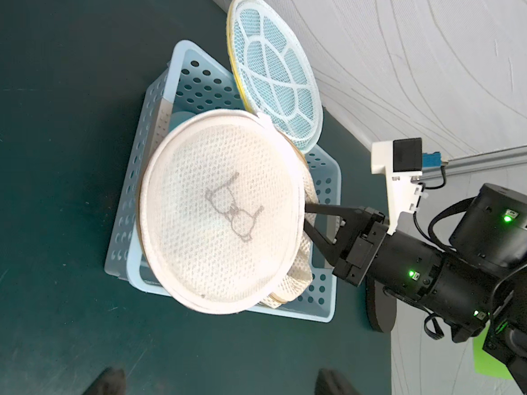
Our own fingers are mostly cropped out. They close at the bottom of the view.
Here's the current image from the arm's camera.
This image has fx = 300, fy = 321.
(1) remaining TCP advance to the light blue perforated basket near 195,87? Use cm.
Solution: 28.0cm
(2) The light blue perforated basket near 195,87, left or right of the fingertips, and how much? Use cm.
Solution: left: 2.7cm
